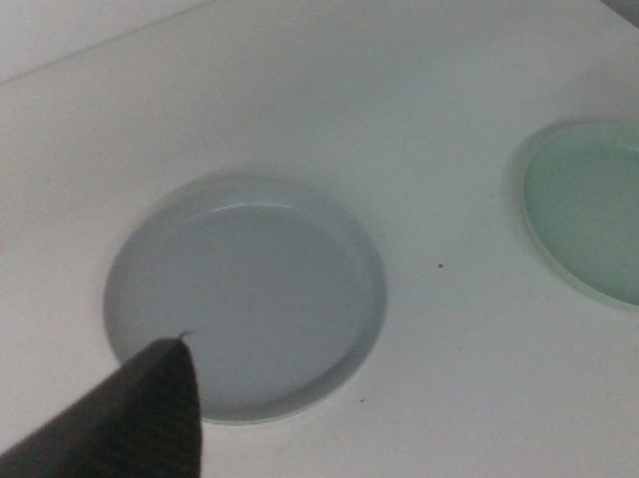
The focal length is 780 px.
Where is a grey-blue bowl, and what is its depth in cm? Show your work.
Pixel: (246, 294)
Edges: (142, 226), (357, 366)
Apparent size = √((357 - 142)² + (366 - 226)²) = 257 px
True size ≈ 19.0 cm
Depth = focal length × true size / apparent size = 780 × 19.0 / 257 = 57.7 cm
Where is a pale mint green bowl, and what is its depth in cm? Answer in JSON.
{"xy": [636, 213], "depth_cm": 65.1}
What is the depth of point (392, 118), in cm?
68.0
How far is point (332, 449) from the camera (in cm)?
49.7
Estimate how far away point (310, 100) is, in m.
0.679
